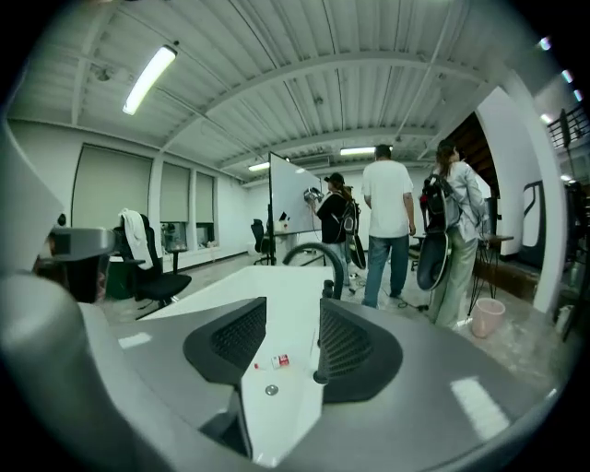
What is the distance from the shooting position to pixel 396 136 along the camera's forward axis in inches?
78.87

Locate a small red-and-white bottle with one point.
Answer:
[274,360]

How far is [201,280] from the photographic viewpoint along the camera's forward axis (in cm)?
229.6

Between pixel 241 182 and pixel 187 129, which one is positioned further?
pixel 241 182

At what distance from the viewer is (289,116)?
2.020m

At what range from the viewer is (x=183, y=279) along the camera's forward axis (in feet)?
3.683

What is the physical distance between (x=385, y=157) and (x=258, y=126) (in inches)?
89.65

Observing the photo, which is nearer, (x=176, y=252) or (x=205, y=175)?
(x=176, y=252)

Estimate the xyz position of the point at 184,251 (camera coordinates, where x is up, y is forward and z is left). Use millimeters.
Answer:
(-206, 1291, 1207)

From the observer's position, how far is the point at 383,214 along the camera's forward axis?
3.967 ft

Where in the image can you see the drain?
(270, 391)

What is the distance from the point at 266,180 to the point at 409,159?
13.949 feet

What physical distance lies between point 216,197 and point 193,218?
1.008 meters

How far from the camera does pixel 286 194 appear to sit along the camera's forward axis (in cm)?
146.3

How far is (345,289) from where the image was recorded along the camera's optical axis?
5.683ft

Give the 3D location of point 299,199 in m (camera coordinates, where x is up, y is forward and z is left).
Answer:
(0.398, 1.645, -0.056)

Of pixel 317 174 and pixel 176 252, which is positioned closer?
pixel 176 252

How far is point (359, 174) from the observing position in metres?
3.614

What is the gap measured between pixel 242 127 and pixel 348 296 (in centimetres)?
328.6
